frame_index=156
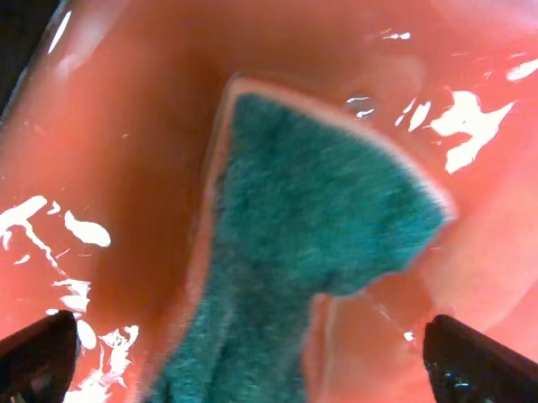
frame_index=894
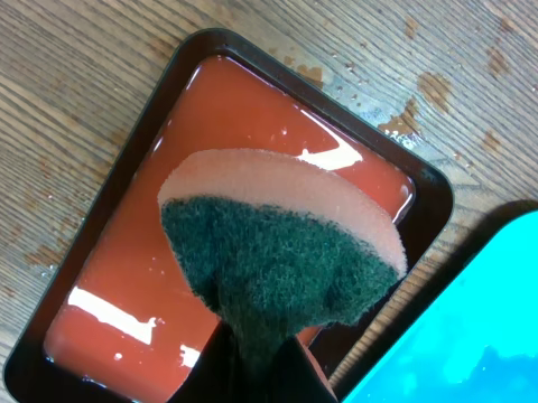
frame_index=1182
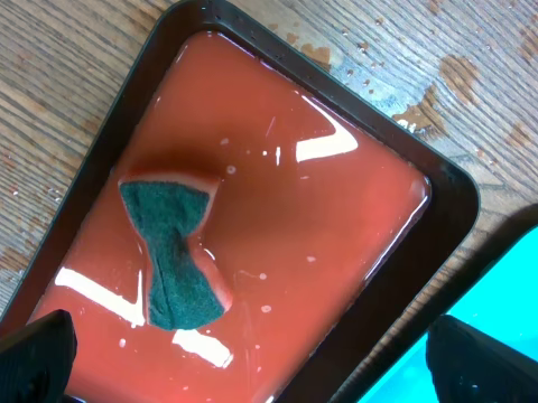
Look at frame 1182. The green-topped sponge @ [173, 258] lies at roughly 197 millimetres from the camera.
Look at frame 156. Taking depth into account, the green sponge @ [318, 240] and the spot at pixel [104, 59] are 67 millimetres apart.
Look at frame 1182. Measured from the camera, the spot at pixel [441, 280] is 252 millimetres away.
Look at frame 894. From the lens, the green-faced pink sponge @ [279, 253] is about 76 millimetres away.
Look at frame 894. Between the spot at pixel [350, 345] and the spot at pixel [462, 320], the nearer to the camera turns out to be the spot at pixel [350, 345].
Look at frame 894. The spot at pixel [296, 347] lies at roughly 73 millimetres from the camera.
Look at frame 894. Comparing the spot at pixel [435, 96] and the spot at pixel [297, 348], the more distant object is the spot at pixel [435, 96].
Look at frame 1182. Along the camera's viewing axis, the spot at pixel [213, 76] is 200 millimetres out.
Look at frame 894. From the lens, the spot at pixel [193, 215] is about 78 millimetres away.
